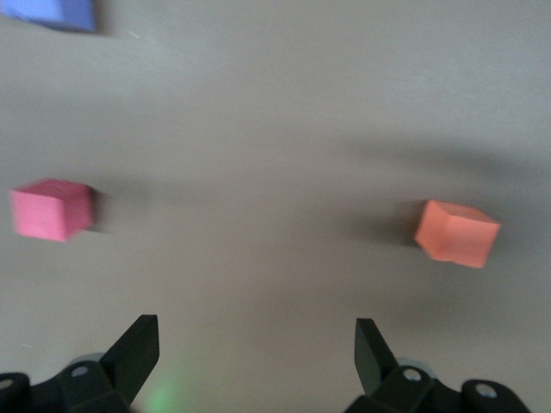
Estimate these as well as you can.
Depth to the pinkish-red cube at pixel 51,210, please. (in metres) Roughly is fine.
0.41 m.

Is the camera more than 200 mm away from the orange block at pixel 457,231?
Yes.

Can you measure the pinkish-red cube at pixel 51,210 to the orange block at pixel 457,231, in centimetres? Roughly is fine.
49 cm.

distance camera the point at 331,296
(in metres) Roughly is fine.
0.49 m.

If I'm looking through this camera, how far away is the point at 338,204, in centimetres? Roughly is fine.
44 cm.

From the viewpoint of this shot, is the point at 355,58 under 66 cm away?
Yes.

